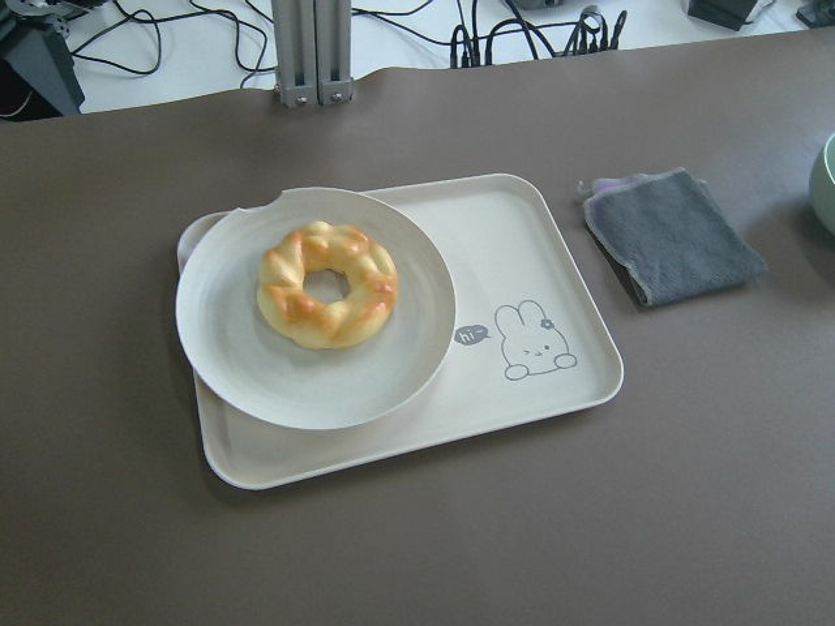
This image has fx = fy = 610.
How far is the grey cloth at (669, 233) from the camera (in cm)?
56.2
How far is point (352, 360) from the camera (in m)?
0.439
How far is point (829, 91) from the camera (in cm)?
67.8
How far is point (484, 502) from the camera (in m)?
0.406
